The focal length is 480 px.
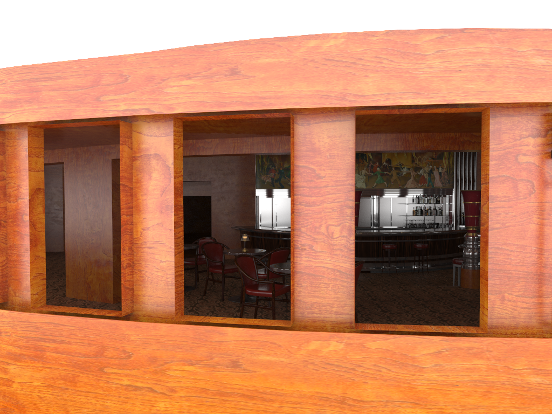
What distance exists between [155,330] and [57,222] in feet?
38.2

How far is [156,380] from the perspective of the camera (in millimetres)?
3388

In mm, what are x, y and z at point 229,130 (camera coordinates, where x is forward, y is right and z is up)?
(5336, -515, 932)

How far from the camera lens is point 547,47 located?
2.93 m

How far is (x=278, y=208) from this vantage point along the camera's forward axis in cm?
1547

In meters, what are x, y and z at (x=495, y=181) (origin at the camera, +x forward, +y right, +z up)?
(3.18, 1.46, 0.21)

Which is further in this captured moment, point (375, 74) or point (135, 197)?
point (135, 197)

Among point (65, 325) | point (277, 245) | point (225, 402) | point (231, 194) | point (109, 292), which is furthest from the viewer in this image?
point (231, 194)

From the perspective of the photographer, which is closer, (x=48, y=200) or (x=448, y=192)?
(x=48, y=200)

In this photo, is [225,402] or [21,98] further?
[21,98]

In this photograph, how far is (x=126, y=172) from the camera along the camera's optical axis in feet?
11.7

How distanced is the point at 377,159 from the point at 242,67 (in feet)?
40.9

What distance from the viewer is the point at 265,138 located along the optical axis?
5915 mm

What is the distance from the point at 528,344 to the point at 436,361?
57cm

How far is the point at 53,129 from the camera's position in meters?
5.23

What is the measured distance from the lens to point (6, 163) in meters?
4.02

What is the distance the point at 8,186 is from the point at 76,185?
315 cm

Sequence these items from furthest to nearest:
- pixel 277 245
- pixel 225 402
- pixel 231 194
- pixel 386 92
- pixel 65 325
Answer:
pixel 231 194 → pixel 277 245 → pixel 65 325 → pixel 225 402 → pixel 386 92

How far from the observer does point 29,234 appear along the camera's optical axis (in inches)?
156

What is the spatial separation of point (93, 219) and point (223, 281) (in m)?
2.09

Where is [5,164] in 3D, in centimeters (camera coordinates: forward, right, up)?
(402, -228, 42)

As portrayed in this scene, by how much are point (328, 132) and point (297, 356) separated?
5.01ft

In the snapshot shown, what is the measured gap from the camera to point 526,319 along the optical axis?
319cm
